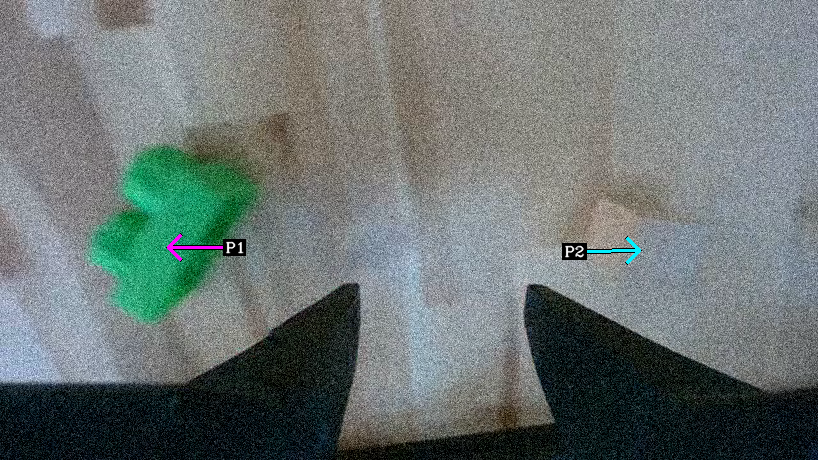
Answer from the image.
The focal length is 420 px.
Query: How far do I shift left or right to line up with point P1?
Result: The left/right gap between the gripper fingers and point P1 measures 10.0 cm to the left.
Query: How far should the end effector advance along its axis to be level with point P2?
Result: Moving straight along its axis, the tool tip reaches the level of point P2 after 8.2 cm.
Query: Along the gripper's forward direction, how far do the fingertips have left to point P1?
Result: Looking down the gripper's axis, the fingertips are behind point P1 by 4.4 cm.
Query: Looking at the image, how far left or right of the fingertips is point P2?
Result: Relative to the jaws, the side-to-side position of point P2 is 9.6 cm to the right.
